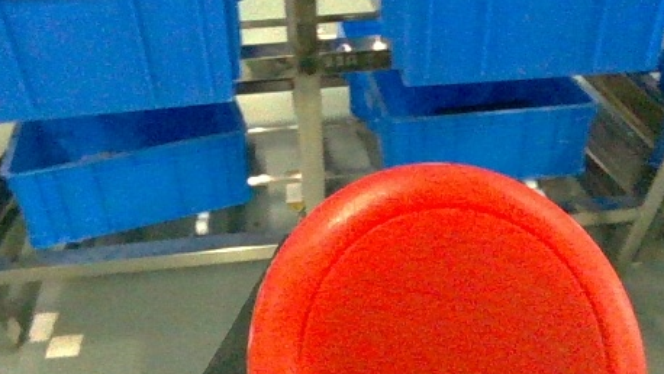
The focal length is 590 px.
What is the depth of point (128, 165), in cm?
104.8
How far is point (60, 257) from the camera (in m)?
1.07
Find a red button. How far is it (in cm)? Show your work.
Location: (448, 322)
Opposite edges: (252, 312), (634, 312)
Size in pixels = 634 - 252 = 382 px
Physical size ≈ 4.3 cm
Depth = focal length * physical size / size in pixels = 590 * 4.3 / 382 = 6.6 cm
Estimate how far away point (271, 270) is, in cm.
6.7
